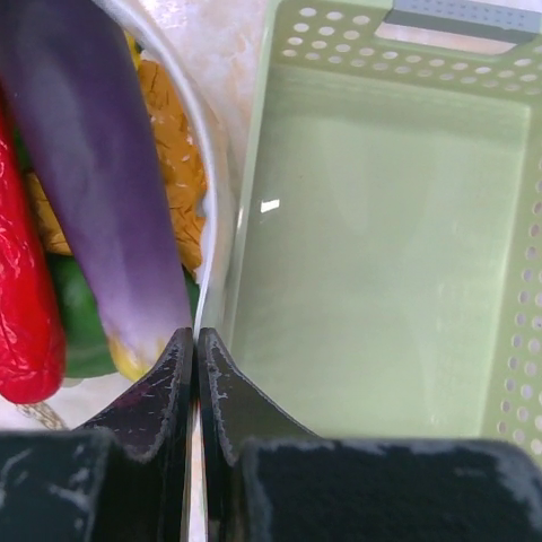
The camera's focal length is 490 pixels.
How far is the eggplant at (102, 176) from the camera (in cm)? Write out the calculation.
Actual size ~ 4.1 cm
Edges: (46, 193), (157, 160)
Size in pixels = sqrt((157 - 46)**2 + (193 - 160)**2) = 116 px
Depth = focal length * actual size / size in pixels = 490 * 4.1 / 116 = 17.3 cm
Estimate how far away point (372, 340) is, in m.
0.342
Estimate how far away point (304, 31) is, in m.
0.280
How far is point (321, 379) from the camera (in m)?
0.342
